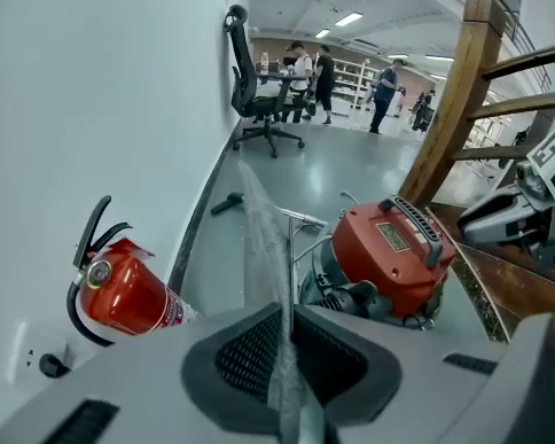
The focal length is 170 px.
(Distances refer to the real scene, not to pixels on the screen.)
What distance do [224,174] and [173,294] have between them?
98.4cm

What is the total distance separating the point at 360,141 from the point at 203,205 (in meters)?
2.096

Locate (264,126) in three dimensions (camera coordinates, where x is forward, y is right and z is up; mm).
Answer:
(1502, -129, 891)

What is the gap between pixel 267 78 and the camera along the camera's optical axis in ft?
4.550

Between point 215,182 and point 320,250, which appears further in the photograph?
point 215,182

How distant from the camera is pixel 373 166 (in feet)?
4.842

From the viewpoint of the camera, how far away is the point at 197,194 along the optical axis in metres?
0.825

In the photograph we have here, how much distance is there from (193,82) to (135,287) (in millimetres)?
857

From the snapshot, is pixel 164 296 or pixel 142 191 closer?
pixel 164 296

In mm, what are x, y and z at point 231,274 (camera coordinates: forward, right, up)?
(647, -181, -205)

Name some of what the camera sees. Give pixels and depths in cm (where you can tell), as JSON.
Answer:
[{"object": "black office chair", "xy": [259, 108], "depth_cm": 117.7}, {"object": "smooth grey floor", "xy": [331, 168], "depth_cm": 135.4}, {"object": "red fire extinguisher", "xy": [127, 291]}, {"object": "white wall", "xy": [57, 106]}]

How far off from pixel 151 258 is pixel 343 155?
170.5cm

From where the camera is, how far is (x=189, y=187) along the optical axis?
2.401ft

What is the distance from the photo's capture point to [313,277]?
1.089 ft

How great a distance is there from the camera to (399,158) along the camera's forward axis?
1.751m

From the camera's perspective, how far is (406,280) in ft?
0.642

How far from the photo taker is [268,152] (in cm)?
148.5

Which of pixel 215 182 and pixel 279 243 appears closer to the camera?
pixel 279 243
